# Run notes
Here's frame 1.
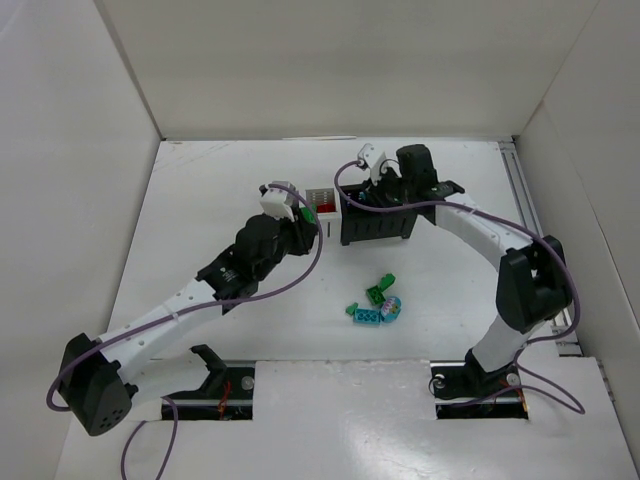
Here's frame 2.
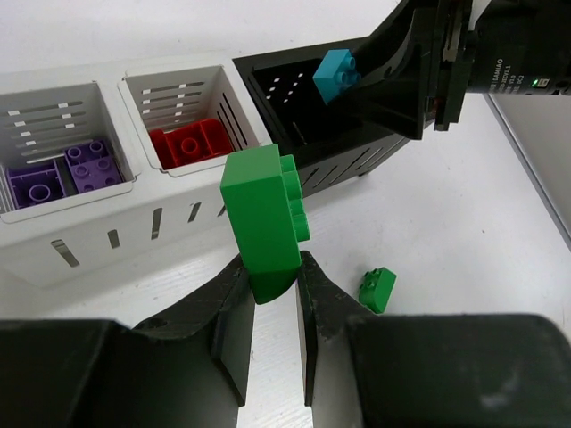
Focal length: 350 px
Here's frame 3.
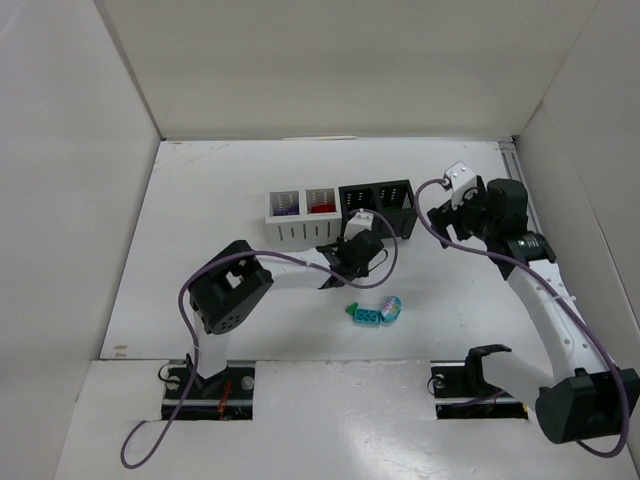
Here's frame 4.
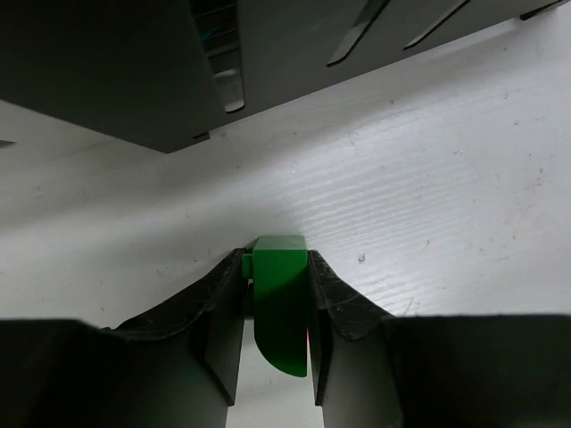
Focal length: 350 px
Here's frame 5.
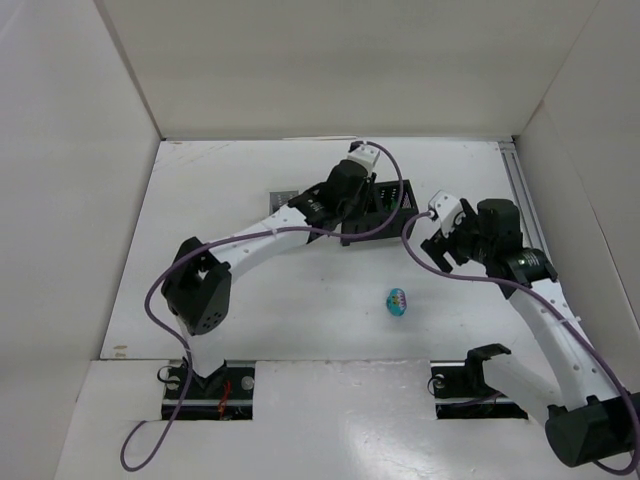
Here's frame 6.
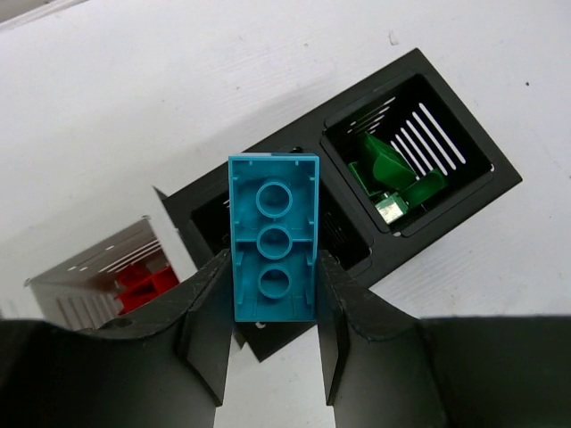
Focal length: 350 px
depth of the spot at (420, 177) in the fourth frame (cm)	15.9
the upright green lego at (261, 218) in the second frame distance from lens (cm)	11.1
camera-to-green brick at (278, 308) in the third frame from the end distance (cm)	12.3
